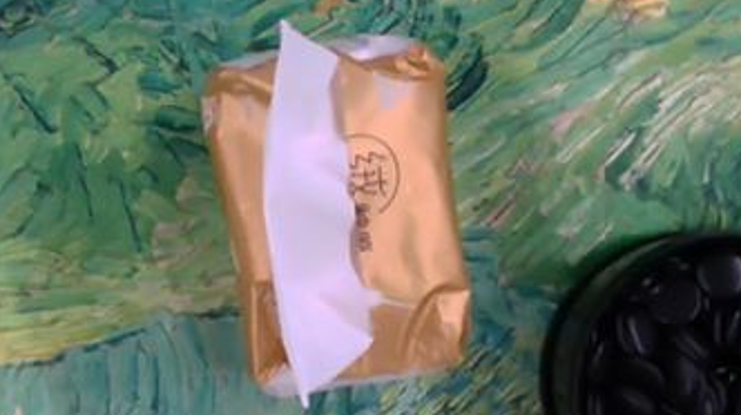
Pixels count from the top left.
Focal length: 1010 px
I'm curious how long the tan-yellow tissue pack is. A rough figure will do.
134 millimetres
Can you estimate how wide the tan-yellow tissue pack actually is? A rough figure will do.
89 millimetres
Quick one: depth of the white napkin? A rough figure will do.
358 millimetres
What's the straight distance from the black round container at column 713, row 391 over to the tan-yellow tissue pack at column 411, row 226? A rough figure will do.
139 millimetres
